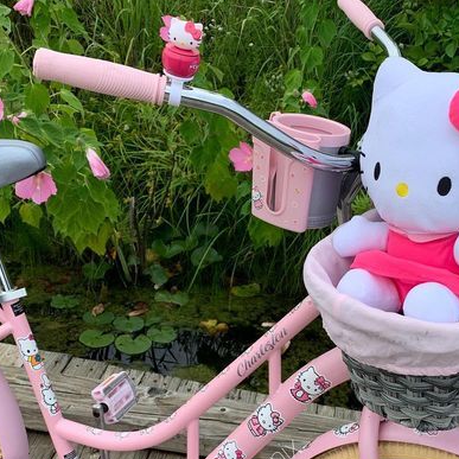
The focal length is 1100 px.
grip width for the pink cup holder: 4 inches
